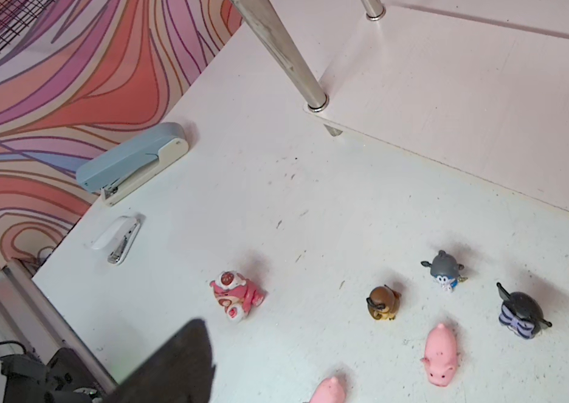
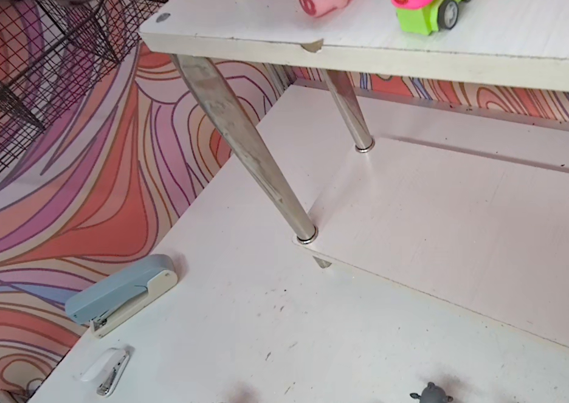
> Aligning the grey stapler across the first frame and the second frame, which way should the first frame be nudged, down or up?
Down.
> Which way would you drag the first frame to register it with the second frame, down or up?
Down.
